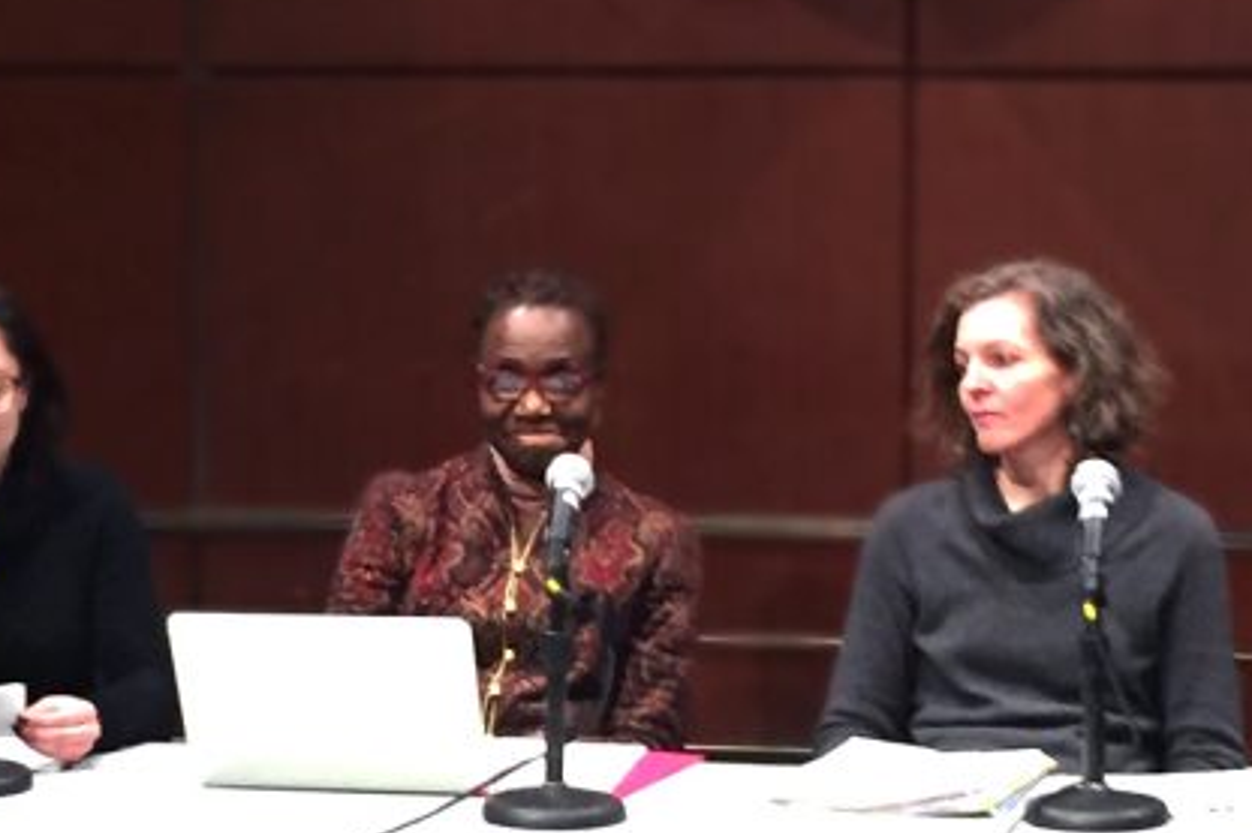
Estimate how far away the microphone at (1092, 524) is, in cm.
307.2
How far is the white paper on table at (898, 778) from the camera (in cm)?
322.9
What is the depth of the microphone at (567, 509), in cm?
304.9
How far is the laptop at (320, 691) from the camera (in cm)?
322.9
